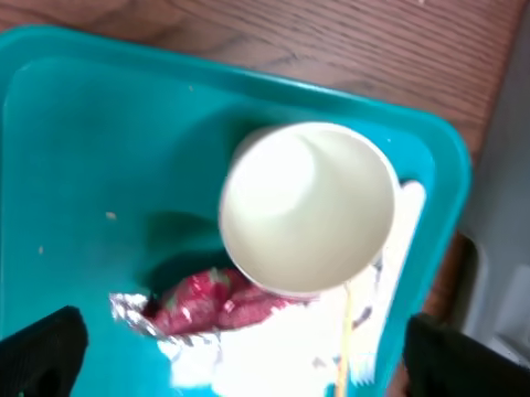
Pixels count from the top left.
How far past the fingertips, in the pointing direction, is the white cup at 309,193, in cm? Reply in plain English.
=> To be level with the white cup at 309,193, the gripper must still advance 12.8 cm.
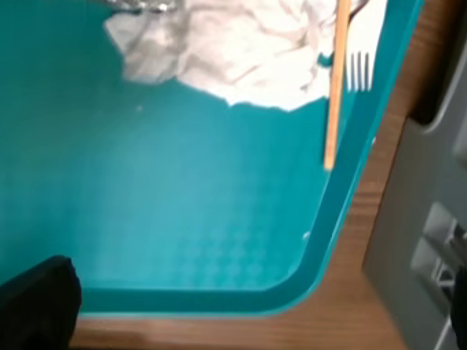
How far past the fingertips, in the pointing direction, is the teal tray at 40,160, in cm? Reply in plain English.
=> To be level with the teal tray at 40,160, the gripper must still advance 17.1 cm.
